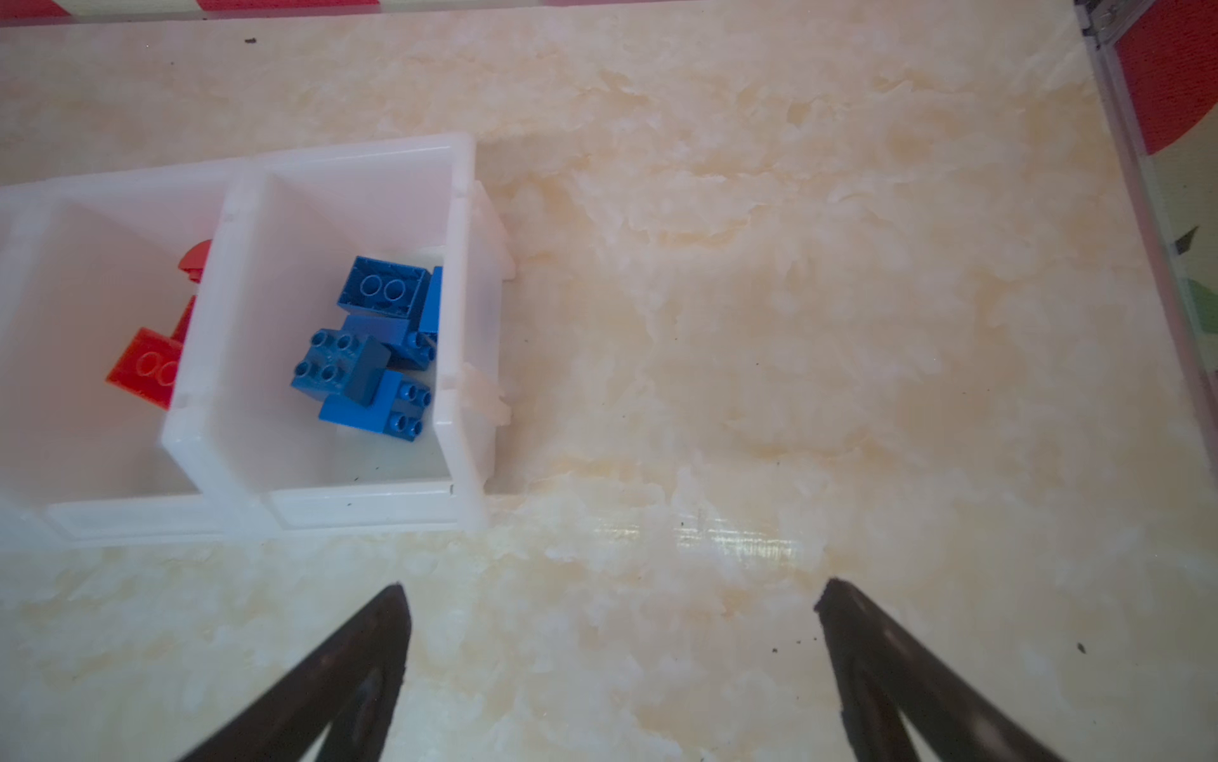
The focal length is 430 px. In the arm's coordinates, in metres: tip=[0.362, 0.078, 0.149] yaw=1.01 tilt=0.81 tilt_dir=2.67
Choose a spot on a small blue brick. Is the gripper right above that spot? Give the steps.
Small blue brick: at (391, 416)
Where the gripper would land: (634, 562)
Offset right in the picture ≈ -0.126 m
Offset up in the picture ≈ 0.069 m
Picture right, in the arm's axes = (cos(yaw), sin(yaw)) = (cos(1.01), sin(1.01)) = (0.532, 0.847)
Picture up, in the arm's axes = (-sin(yaw), cos(yaw)) = (-0.847, 0.532)
Move = offset right × picture right + offset up × picture up = -0.126 × (0.532, 0.847) + 0.069 × (-0.847, 0.532) = (-0.125, -0.070) m
Target = tip + move = (0.362, 0.078) + (-0.125, -0.070) = (0.237, 0.008) m
Length of the move = √((-0.125)² + (-0.070)²) = 0.143 m
Lined up (within 0.02 m)? 0.143 ≥ 0.02, so no
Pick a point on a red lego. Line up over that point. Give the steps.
Red lego: at (146, 371)
Where the gripper would land: (634, 562)
Offset right in the picture ≈ -0.262 m
Offset up in the picture ≈ 0.093 m
Picture right, in the arm's axes = (cos(yaw), sin(yaw)) = (cos(1.01), sin(1.01)) = (0.532, 0.847)
Picture up, in the arm's axes = (-sin(yaw), cos(yaw)) = (-0.847, 0.532)
Move = offset right × picture right + offset up × picture up = -0.262 × (0.532, 0.847) + 0.093 × (-0.847, 0.532) = (-0.218, -0.172) m
Target = tip + move = (0.362, 0.078) + (-0.218, -0.172) = (0.144, -0.094) m
Length of the move = √((-0.218)² + (-0.172)²) = 0.278 m
Lined up before the move (within 0.02 m)? 0.278 ≥ 0.02, so no
